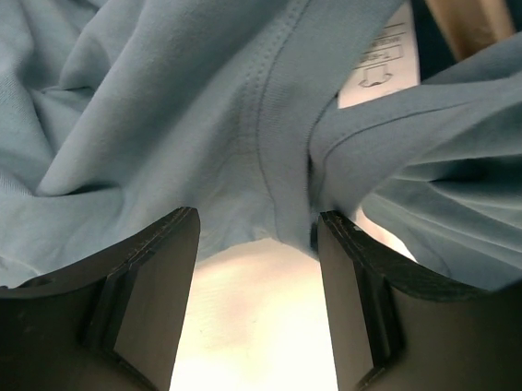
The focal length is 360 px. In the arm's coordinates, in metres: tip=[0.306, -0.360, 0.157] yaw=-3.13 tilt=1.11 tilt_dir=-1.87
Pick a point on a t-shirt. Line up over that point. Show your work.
T-shirt: at (209, 87)
Spot straight below the gripper: (227, 217)
Offset right in the image ≈ -0.024 m
Offset up in the image ≈ 0.049 m
Image right, in the arm's axes = (cos(yaw), sin(yaw)) = (cos(-3.13), sin(-3.13)) = (-1.000, -0.012)
Image up, in the arm's axes = (-sin(yaw), cos(yaw)) = (0.012, -1.000)
Move = offset right × image right + offset up × image up = -0.024 × (-1.000, -0.012) + 0.049 × (0.012, -1.000) = (0.025, -0.049) m
New position = tip + move = (0.306, -0.360) + (0.025, -0.049) = (0.331, -0.409) m
Length of the move = √(0.025² + (-0.049)²) = 0.055 m
Lined up to begin with (within 0.02 m)? 0.055 ≥ 0.02, so no
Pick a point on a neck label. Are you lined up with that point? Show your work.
Neck label: at (385, 59)
Spot straight below the gripper: (227, 217)
Offset right in the image ≈ 0.017 m
Offset up in the image ≈ 0.052 m
Image right, in the arm's axes = (cos(yaw), sin(yaw)) = (cos(-3.13), sin(-3.13)) = (-1.000, -0.012)
Image up, in the arm's axes = (-sin(yaw), cos(yaw)) = (0.012, -1.000)
Move = offset right × image right + offset up × image up = 0.017 × (-1.000, -0.012) + 0.052 × (0.012, -1.000) = (-0.016, -0.052) m
New position = tip + move = (0.306, -0.360) + (-0.016, -0.052) = (0.290, -0.412) m
Length of the move = √((-0.016)² + (-0.052)²) = 0.054 m
Lined up (within 0.02 m)? 0.054 ≥ 0.02, so no
